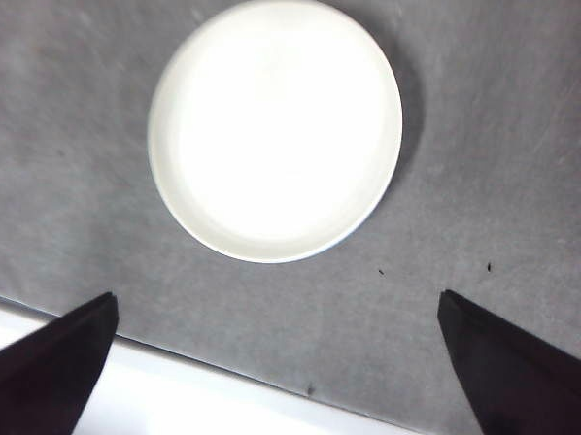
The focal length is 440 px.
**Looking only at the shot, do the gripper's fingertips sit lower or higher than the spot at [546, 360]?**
higher

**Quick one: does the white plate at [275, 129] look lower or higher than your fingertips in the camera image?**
higher

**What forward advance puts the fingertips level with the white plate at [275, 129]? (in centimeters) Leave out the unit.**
25.6

